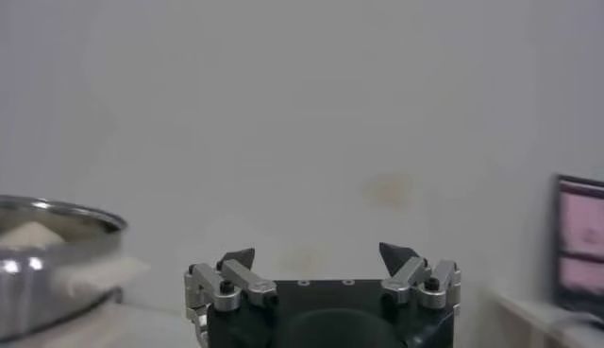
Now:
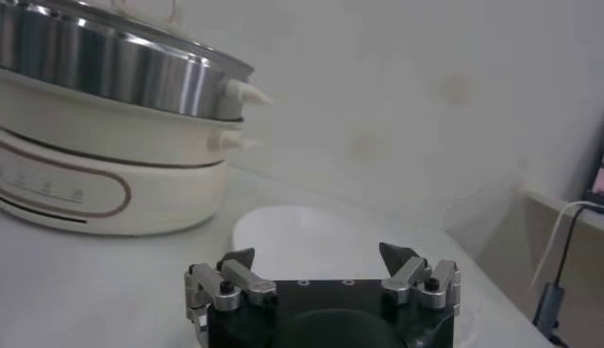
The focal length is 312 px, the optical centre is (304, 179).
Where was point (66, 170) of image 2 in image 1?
out of view
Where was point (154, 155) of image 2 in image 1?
out of view
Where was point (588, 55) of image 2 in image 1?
[514, 145]
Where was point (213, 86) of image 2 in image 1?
[21, 292]
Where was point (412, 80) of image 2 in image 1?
[345, 190]
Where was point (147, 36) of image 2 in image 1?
out of view
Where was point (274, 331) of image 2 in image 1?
on the gripper
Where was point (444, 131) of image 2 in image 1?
[390, 240]
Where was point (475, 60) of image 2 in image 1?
[405, 161]
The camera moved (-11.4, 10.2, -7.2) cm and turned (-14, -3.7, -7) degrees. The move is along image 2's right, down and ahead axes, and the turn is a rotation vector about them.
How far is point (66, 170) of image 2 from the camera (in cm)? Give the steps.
Match in image 1: out of view, so can't triangulate
Depth by eye ≈ 29.6 cm
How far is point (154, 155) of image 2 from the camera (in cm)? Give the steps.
Match in image 1: out of view, so can't triangulate
Depth by eye ≈ 32.3 cm
